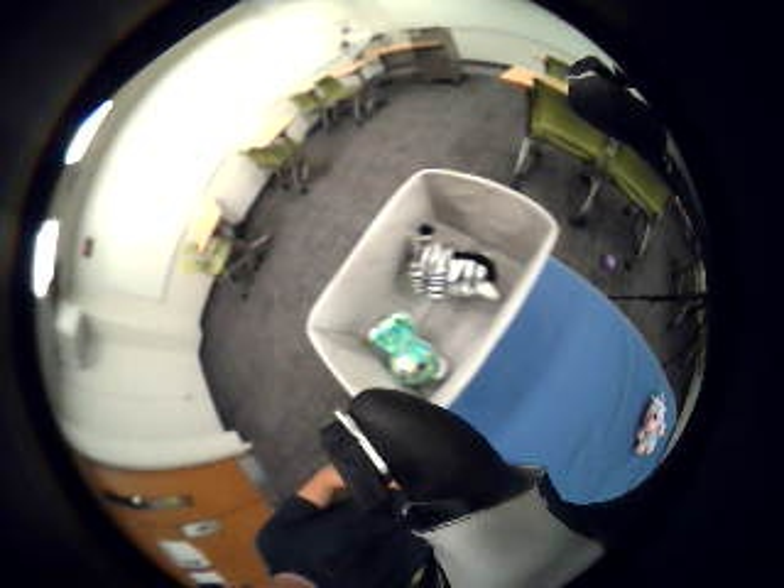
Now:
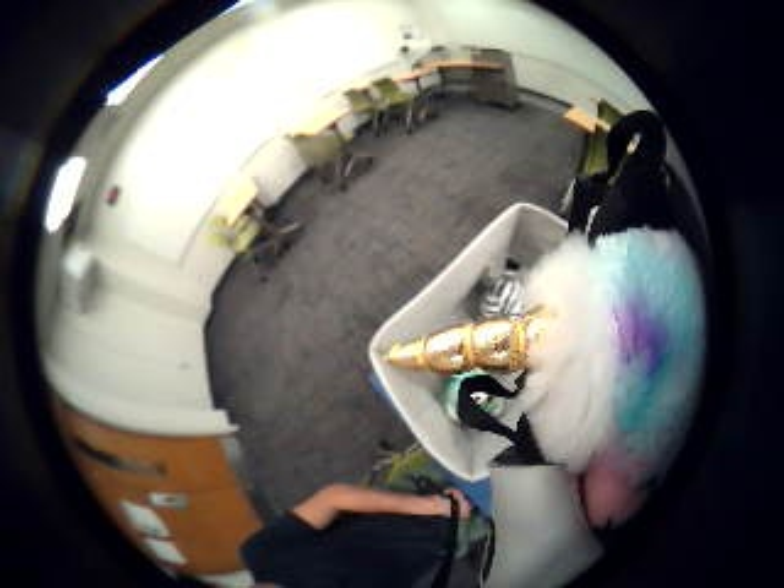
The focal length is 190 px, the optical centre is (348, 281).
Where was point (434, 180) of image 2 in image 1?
[392, 165]
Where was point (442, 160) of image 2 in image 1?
[396, 145]
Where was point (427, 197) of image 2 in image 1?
[388, 183]
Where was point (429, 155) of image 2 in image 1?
[383, 142]
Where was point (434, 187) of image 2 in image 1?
[393, 172]
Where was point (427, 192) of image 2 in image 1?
[387, 178]
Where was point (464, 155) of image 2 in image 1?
[417, 136]
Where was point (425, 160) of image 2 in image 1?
[379, 148]
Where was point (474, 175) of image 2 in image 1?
[430, 153]
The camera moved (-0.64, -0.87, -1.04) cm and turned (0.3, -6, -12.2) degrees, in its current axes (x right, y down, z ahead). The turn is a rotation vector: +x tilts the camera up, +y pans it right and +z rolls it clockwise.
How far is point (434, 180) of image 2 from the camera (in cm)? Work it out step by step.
Match in image 1: (392, 165)
Lens distortion: too large to triangulate
Depth ≈ 157.0 cm
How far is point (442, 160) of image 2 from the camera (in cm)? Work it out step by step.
Match in image 1: (396, 145)
Lens distortion: too large to triangulate
Depth ≈ 163.5 cm
